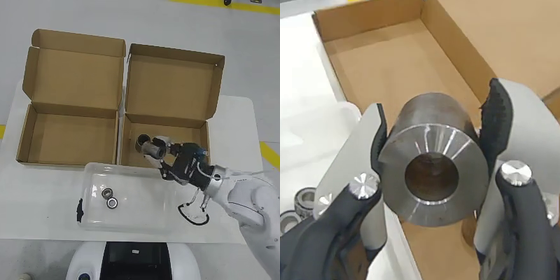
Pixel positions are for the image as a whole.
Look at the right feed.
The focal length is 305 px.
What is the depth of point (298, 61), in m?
0.526
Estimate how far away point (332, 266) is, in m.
0.071
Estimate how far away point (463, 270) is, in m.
0.348
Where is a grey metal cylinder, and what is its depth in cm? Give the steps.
Location: (436, 169)
Endpoints: (425, 94), (440, 225)
Size in pixels = sqrt((440 - 425)^2 + (225 - 94)^2) = 132 px
True size: about 5.2 cm
Depth = focal length * true size / size in pixels = 305 * 5.2 / 132 = 12.0 cm
